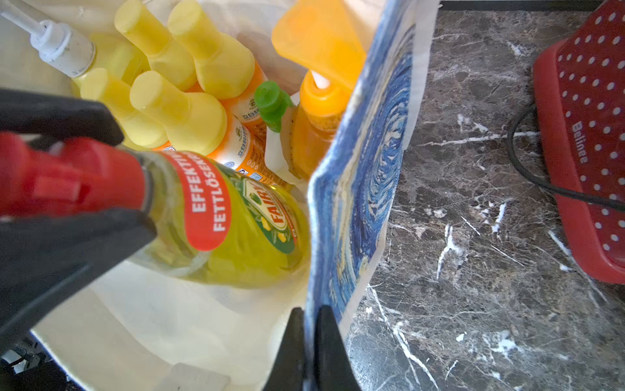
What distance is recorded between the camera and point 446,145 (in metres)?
0.323

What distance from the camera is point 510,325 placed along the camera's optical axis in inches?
10.52

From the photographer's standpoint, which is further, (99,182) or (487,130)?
(487,130)

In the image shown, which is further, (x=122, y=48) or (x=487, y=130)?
(x=487, y=130)

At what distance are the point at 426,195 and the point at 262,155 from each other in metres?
0.237

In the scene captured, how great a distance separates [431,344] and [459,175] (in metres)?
0.215

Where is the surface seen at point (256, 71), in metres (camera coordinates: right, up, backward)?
(-0.049, 0.103, -0.197)

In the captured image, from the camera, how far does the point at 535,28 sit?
32.3 cm

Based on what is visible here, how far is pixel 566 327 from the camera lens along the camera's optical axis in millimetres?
254

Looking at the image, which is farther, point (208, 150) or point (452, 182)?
point (452, 182)

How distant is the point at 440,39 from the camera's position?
1.164 ft

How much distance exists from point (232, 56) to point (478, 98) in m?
0.346

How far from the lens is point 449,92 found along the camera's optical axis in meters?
0.335

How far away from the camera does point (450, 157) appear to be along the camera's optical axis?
318 millimetres

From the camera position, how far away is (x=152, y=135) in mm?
196

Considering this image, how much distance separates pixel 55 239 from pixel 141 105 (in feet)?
0.446

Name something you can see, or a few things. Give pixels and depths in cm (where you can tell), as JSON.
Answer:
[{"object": "shopping bag", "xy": [358, 169]}, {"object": "red-capped bottle", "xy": [236, 224], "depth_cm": 9.9}]

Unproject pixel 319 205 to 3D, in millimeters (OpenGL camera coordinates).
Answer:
(2, -3, -65)
